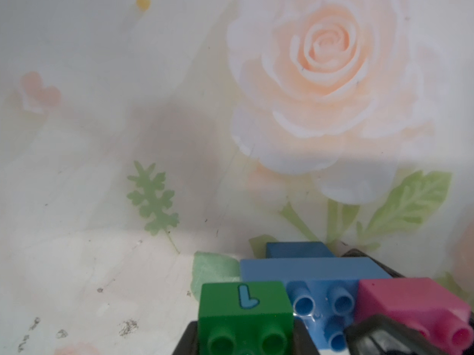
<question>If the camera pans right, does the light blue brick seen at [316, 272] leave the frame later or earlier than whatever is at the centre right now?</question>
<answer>Later.</answer>
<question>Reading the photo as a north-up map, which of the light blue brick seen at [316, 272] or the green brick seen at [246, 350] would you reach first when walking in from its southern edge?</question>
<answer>The green brick.</answer>
